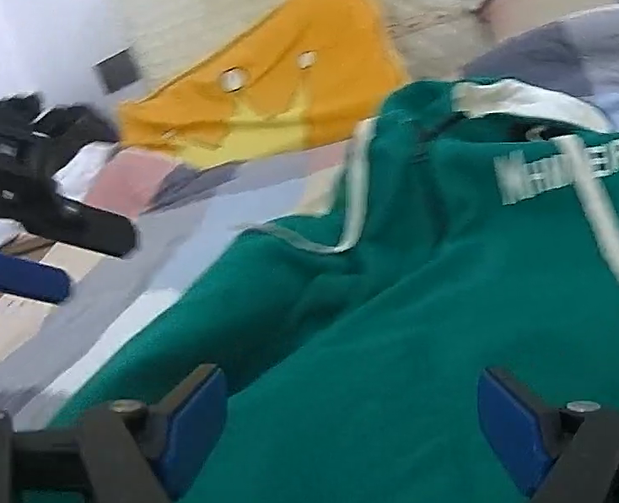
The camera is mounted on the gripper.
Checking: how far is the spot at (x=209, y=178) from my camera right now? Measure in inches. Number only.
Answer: 41.4
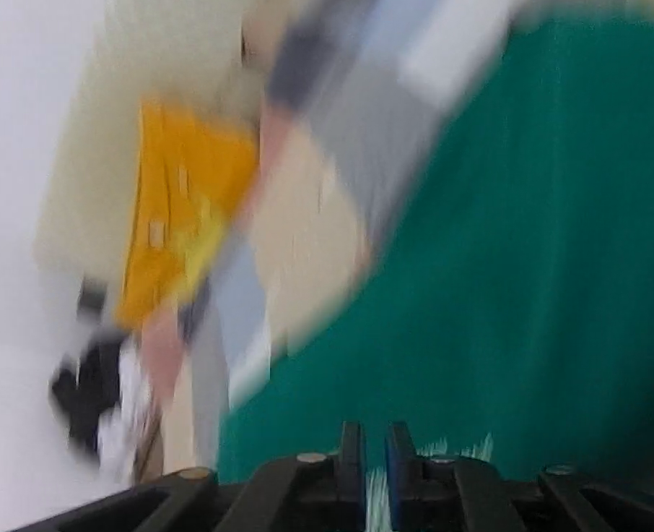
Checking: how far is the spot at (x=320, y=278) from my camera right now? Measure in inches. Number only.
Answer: 25.2
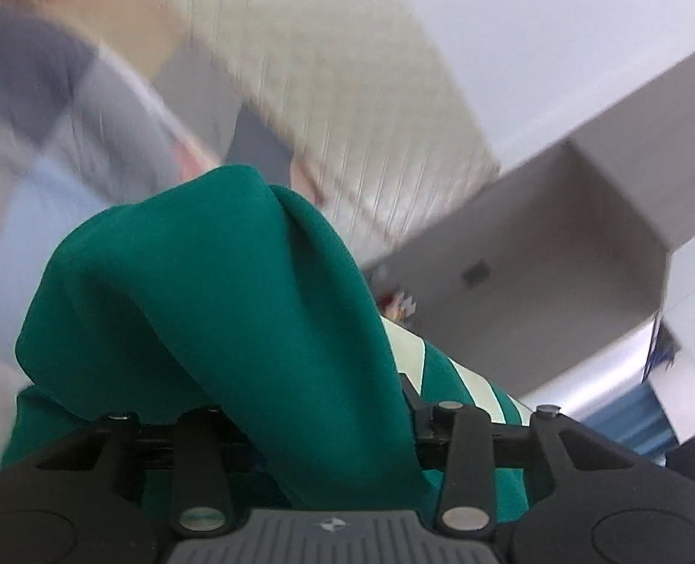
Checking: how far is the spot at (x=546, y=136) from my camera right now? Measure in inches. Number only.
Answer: 46.9
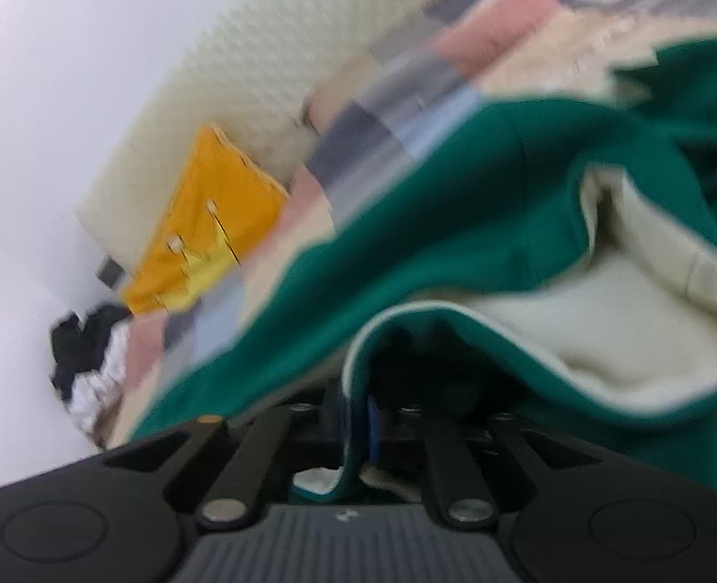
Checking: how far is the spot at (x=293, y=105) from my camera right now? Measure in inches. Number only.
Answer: 40.6
